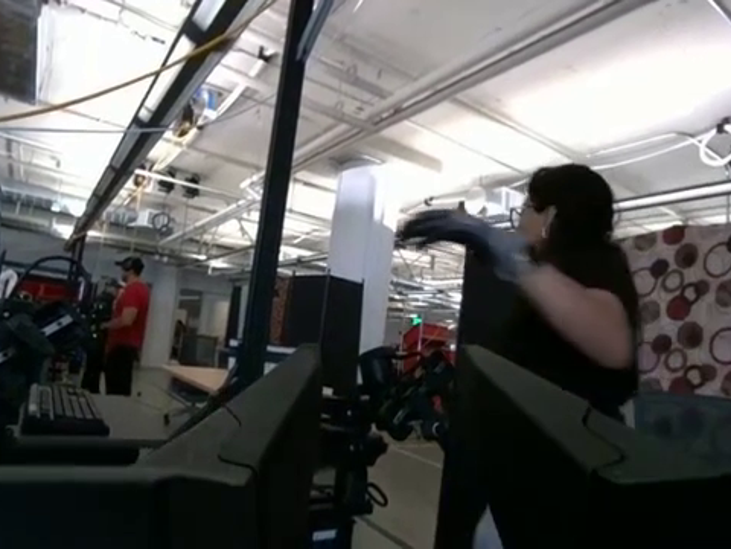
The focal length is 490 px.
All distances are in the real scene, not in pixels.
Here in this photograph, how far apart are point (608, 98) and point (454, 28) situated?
1.384 m

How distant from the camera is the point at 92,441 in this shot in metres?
0.972

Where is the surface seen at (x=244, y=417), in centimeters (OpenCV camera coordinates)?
(-1.8, 2.1, 7.0)

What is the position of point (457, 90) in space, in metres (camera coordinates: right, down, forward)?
(0.630, -1.262, 3.426)

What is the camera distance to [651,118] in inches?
149.95

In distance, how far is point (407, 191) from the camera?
5.376 m

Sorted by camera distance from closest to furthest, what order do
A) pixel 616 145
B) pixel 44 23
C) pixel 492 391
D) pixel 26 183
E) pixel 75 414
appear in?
pixel 492 391, pixel 75 414, pixel 44 23, pixel 616 145, pixel 26 183

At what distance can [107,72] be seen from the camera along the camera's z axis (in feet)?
11.417

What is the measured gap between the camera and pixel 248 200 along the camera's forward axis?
5.630 m

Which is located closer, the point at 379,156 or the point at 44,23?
the point at 44,23

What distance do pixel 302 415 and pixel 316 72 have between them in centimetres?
388.9

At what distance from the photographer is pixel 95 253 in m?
5.150

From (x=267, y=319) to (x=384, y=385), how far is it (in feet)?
0.846

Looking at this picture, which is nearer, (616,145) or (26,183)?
(616,145)

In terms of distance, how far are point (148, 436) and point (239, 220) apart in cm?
481.8

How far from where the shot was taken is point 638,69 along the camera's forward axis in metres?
3.305

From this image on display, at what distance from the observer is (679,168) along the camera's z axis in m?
4.343
